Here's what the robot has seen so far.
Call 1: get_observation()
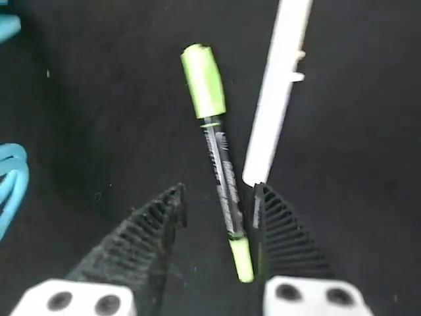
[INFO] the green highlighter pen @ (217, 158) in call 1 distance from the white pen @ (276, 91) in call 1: 0.054 m.
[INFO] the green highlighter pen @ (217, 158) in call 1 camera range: 0.183 m.
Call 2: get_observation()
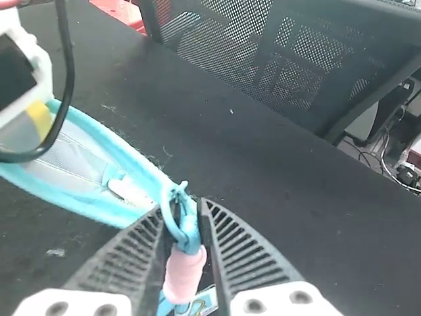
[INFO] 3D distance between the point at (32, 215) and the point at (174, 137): 0.178 m.
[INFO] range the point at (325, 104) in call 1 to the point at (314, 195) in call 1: 0.057 m.
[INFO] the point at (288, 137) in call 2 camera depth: 0.414 m.
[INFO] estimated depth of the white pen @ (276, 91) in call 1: 0.182 m.
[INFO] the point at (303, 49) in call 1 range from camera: 0.182 m.
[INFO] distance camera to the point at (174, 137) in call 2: 0.385 m.
